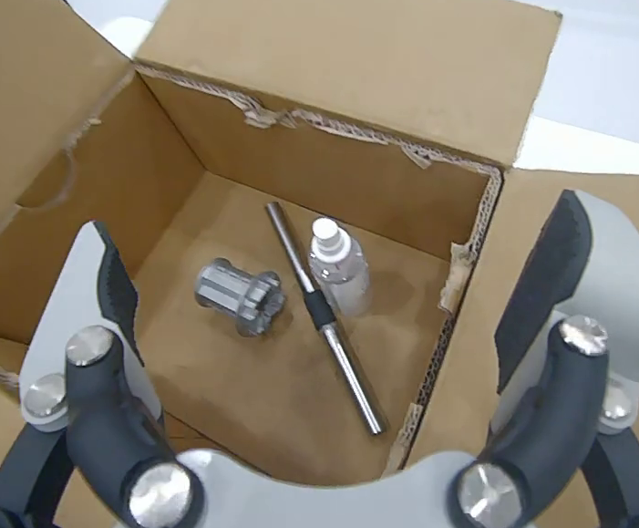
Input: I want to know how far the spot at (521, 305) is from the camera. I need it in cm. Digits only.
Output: 9.0
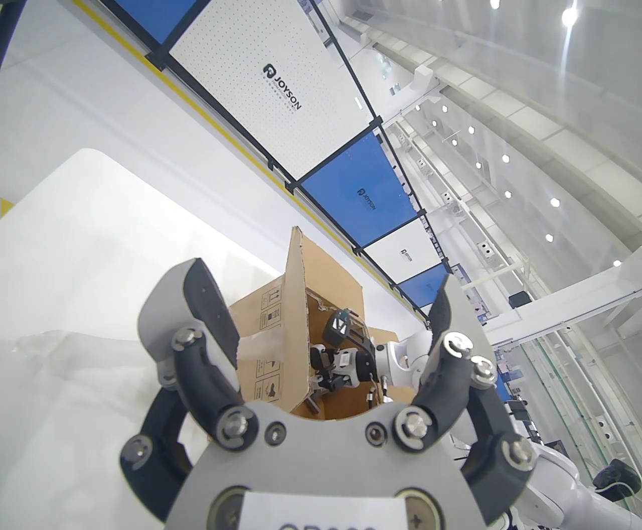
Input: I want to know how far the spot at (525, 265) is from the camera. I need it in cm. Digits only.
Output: 555.5
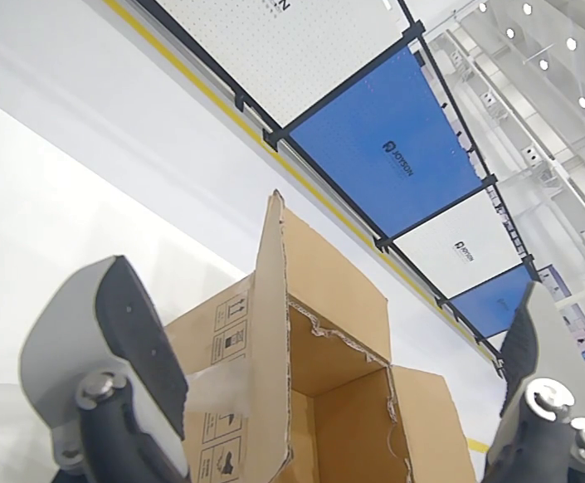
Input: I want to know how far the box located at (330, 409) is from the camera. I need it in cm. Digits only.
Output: 61.4
